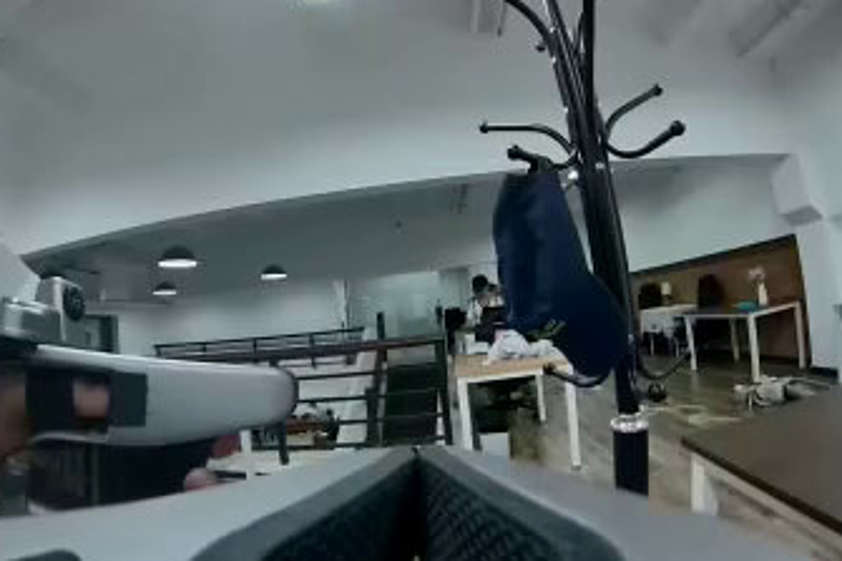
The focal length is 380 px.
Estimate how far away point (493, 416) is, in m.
3.474
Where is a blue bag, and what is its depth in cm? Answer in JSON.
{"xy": [559, 270], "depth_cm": 44.7}
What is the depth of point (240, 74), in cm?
295.6
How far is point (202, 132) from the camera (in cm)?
306.4
